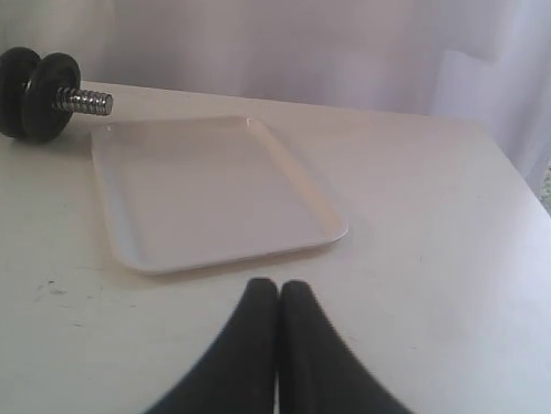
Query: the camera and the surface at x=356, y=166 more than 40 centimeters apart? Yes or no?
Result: Yes.
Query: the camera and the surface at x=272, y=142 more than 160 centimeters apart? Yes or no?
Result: No.
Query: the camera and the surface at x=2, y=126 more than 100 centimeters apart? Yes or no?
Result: No.
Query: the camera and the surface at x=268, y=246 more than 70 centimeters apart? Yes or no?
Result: No.
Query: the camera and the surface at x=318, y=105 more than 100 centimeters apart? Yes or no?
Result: No.
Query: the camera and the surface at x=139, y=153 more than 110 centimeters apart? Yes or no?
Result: No.
